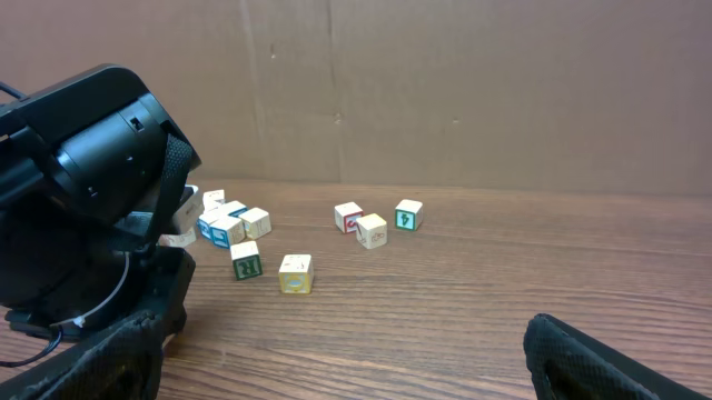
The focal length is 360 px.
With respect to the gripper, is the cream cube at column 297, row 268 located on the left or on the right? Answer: Relative to the gripper, the cream cube at column 297, row 268 is on the left.
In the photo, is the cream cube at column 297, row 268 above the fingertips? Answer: Yes.
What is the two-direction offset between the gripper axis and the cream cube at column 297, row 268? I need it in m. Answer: To center the cream cube at column 297, row 268 on the tool axis, the gripper moves 0.059 m to the left and 0.150 m down.
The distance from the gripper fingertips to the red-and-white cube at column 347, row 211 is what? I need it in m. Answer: The gap from the gripper tips to the red-and-white cube at column 347, row 211 is around 0.388 m.
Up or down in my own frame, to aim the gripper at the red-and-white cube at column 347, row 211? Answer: In gripper coordinates, pointing straight at the red-and-white cube at column 347, row 211 requires the gripper to move down.
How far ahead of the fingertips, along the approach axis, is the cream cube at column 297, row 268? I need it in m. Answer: Along the gripper's pointing direction, the cream cube at column 297, row 268 lies ahead of the fingertips by 0.239 m.
